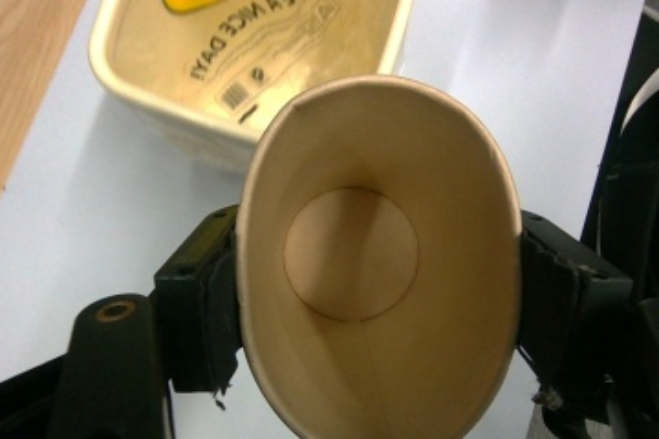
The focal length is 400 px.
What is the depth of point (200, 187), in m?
0.352
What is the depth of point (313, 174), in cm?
12.3
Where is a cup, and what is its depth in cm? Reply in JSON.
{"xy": [378, 266], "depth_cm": 15.7}
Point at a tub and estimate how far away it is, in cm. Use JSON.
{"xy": [220, 55], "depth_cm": 31.4}
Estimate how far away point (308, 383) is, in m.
0.093
